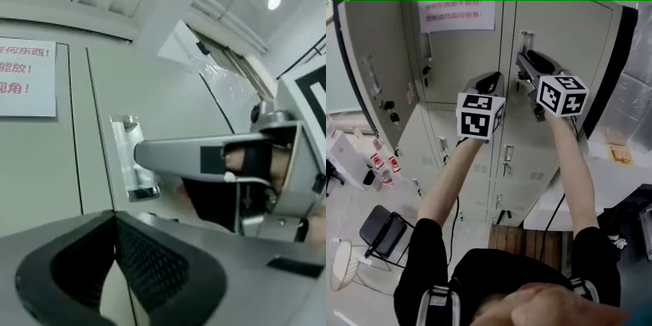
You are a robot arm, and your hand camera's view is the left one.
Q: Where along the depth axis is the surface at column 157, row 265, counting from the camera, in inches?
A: 3.0 inches.
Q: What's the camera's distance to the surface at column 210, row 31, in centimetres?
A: 359.1 centimetres.
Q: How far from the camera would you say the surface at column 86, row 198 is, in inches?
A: 6.2 inches.
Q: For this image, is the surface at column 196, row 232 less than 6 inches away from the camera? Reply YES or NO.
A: YES.
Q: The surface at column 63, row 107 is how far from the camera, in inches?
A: 6.7 inches.
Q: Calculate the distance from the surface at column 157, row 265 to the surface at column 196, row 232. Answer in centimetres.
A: 2.5 centimetres.
